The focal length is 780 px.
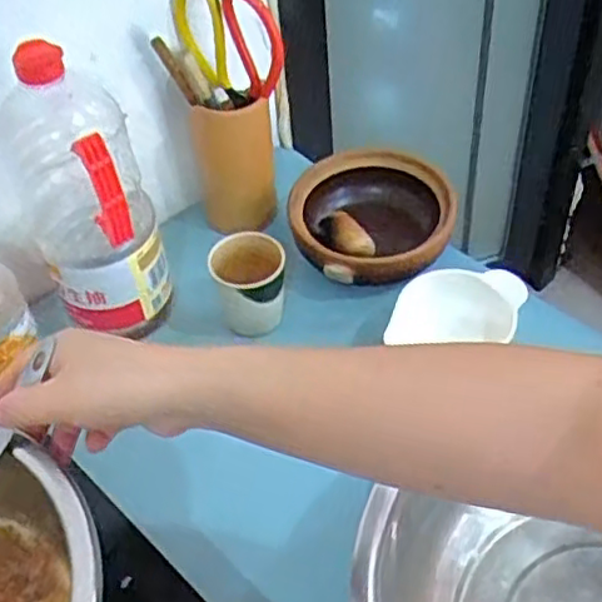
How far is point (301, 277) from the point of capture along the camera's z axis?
0.79m

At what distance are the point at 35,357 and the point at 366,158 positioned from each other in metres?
0.49

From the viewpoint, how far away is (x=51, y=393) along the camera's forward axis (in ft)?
1.40

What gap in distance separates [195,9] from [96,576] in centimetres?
51.3

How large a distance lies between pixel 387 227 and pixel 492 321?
9.00 inches

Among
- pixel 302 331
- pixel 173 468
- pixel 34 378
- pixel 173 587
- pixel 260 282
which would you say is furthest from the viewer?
pixel 302 331

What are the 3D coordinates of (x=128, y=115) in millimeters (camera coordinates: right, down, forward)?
(-171, -183, 784)

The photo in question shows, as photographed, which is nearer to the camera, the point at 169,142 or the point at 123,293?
the point at 123,293

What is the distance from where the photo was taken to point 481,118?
1.64 metres

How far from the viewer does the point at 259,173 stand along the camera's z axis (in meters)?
0.80

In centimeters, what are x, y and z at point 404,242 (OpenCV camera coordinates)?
(12.2, -6.9, 90.9)

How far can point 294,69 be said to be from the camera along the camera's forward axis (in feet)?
3.07

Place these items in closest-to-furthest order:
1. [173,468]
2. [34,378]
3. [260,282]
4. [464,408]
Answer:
[464,408], [34,378], [173,468], [260,282]

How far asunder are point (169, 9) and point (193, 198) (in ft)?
0.67

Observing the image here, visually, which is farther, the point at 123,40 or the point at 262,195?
the point at 262,195

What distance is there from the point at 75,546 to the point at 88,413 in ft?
0.23

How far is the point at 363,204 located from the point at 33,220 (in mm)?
355

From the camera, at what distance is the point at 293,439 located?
0.41 metres

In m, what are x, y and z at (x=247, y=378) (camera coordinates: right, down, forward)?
(-0.028, 0.041, 0.409)

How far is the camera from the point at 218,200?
2.802 feet

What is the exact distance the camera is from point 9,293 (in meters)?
0.66

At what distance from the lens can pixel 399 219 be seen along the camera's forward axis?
0.89m

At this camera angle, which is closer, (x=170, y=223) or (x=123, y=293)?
(x=123, y=293)
